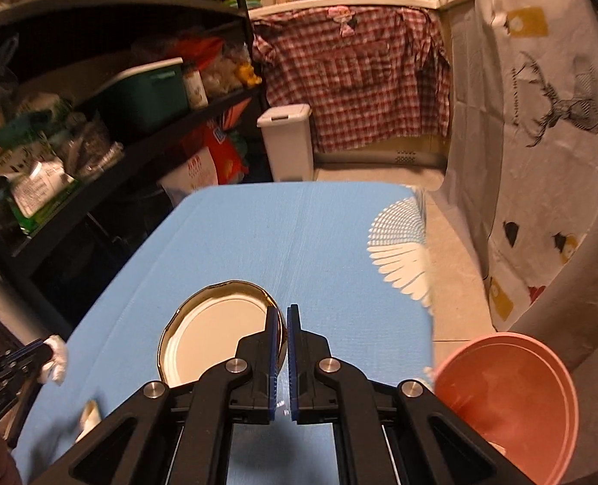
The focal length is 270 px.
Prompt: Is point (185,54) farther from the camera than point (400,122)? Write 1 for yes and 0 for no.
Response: 0

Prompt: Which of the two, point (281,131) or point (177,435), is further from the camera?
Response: Point (281,131) is deeper.

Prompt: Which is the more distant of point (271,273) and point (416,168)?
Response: Point (416,168).

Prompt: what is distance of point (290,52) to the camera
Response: Approximately 35.9 inches.

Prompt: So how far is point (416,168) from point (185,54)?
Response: Straight line: 44.1 inches.

